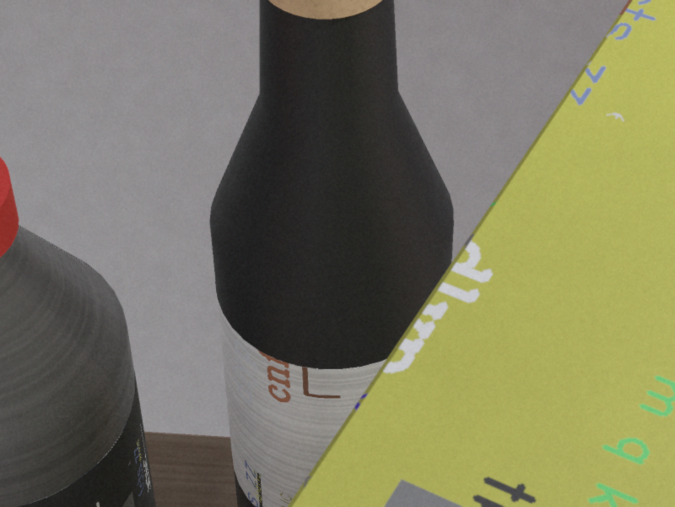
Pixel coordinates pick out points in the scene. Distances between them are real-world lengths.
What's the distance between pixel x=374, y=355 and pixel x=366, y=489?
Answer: It comes to 22.9 centimeters.
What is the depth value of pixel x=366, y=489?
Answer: Depth: 20.9 centimeters.
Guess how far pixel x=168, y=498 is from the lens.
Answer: I'd say 55.3 centimeters.
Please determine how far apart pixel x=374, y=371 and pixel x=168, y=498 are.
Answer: Roughly 13.4 centimeters in a straight line.
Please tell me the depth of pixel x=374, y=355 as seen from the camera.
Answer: Around 43.9 centimeters.
